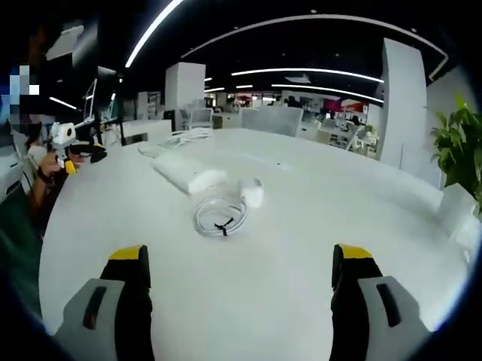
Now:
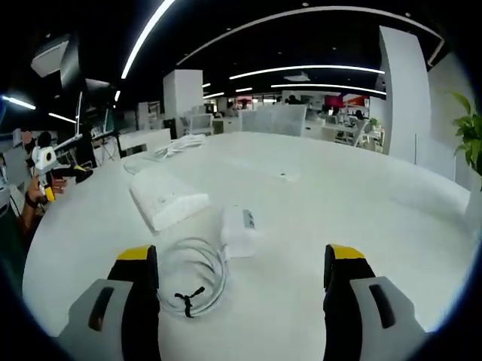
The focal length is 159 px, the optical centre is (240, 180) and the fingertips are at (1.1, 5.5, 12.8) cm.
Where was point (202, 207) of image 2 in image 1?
[222, 180]
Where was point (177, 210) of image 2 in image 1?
[205, 180]
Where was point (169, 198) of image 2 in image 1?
[198, 171]
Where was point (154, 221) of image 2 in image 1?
[188, 186]
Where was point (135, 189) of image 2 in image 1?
[161, 167]
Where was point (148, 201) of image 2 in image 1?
[180, 174]
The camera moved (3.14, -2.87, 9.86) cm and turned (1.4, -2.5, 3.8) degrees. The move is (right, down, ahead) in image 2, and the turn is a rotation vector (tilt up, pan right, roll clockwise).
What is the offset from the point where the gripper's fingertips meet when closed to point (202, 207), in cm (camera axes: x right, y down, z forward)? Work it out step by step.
In image 1: (222, 180)
Lens distortion: small
With the camera's turn undone = (222, 180) rotated by (-1.4, 2.5, -3.8) degrees = (229, 185)
Shift in x = 229 - 202 = 27 px
Pixels from centre = 229 - 240 = -11 px
Depth = (focal length * move right - pixels from centre * move ahead) / shift = (159 * 3.14 - (-11) * 9.86) / 27 = (499.26 - (-108.46)) / 27 = 607.72 / 27 = 22.5 cm
Right of the camera: about -5.6 cm
Down from the camera: about 4.0 cm
Offset = (right, down, depth) - fingertips = (-5.6, 4.0, 22.5) - (1.1, 5.5, 12.8) = (-6.7, -1.5, 9.7) cm
Would closing now pinch that exact spot? no
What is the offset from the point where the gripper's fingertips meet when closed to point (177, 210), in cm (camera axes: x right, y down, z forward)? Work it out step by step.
In image 1: (205, 180)
Lens distortion: too large to triangulate
Depth by eye: about 19.5 cm
Right of the camera: about -8.3 cm
Down from the camera: about 4.0 cm
Offset = (right, down, depth) - fingertips = (-8.3, 4.0, 19.5) - (1.1, 5.5, 12.8) = (-9.4, -1.5, 6.7) cm
Would closing now pinch that exact spot? no
